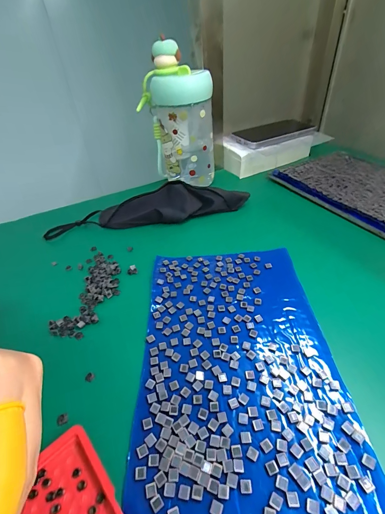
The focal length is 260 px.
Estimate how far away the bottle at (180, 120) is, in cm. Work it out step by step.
Edge pixels: (173, 39), (176, 180)
True size ≈ 21.3 cm
Apparent size = √((176 - 173)² + (180 - 39)²) = 141 px
Distance = focal length × true size / apparent size = 260 × 21.3 / 141 = 39.3 cm
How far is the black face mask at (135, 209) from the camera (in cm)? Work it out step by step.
Edge pixels: (53, 227), (245, 202)
True size ≈ 27.6 cm
Apparent size = √((245 - 53)² + (227 - 202)²) = 194 px
Distance = focal length × true size / apparent size = 260 × 27.6 / 194 = 37.0 cm
